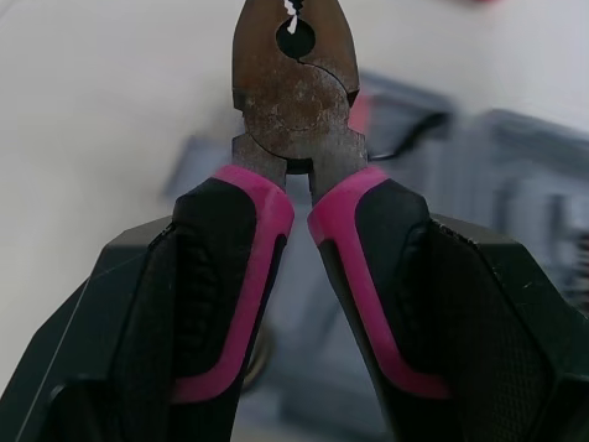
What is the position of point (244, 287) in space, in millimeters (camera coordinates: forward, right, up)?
(82, -9, -11)

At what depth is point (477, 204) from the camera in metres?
0.263

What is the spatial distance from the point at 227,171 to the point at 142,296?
4.0 cm

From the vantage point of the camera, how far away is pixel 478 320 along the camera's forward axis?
69mm

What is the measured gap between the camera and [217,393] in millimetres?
78

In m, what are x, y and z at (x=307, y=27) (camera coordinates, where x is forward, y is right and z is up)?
(0.109, 0.003, 0.044)

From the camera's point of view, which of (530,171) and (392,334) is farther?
(530,171)

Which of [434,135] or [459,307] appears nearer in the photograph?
[459,307]

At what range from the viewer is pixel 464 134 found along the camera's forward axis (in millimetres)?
281

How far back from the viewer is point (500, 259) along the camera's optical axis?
69 mm

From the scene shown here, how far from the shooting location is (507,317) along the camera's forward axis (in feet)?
0.209

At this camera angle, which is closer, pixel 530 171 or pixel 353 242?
pixel 353 242

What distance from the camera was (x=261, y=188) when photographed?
0.091m

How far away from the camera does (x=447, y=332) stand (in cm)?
7.7

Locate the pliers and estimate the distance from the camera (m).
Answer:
(295, 83), 0.105 m

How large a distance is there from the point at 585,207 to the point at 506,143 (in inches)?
2.13

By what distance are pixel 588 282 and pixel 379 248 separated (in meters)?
0.214
